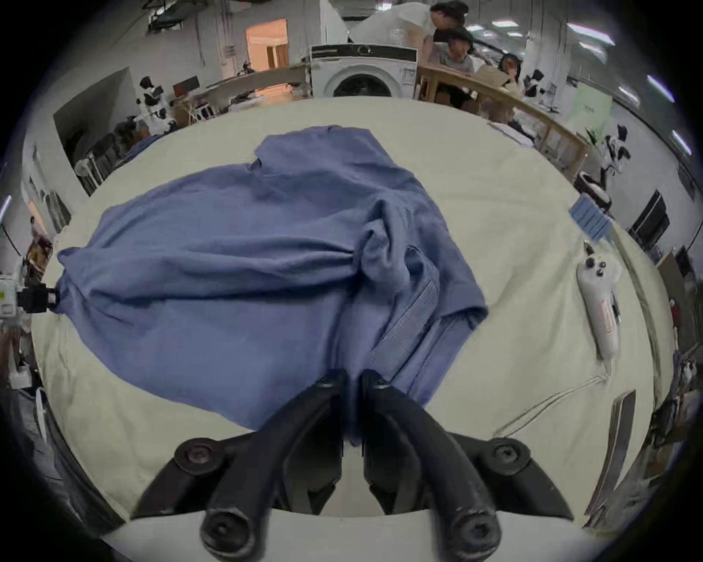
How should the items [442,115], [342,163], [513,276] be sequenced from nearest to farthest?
[513,276], [342,163], [442,115]

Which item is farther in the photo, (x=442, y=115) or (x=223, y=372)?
(x=442, y=115)

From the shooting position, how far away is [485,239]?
0.173 meters

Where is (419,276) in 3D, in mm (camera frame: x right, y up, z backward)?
(42, 3, -124)

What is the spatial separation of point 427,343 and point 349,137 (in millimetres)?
217

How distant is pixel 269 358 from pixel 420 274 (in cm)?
10.3

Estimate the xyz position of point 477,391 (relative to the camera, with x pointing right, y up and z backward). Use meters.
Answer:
(0.081, -0.071, -0.106)

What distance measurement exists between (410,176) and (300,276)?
0.135 metres

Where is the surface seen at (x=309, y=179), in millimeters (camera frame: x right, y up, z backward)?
(-37, 91, -170)

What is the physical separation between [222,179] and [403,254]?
0.705 ft

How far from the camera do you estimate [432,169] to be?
23.8cm

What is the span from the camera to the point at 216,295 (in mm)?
124

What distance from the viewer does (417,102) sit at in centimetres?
55.2

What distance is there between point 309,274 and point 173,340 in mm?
105

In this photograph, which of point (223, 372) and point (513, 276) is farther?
point (513, 276)

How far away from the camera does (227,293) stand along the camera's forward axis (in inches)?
4.86

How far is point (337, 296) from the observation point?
12.6 centimetres

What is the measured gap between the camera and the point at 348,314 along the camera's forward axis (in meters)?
0.118

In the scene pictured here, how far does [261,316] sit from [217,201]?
0.146 metres

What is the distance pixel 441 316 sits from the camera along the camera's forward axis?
0.383 feet

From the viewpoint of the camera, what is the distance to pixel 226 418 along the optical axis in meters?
0.089

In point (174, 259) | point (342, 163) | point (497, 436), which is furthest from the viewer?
point (342, 163)
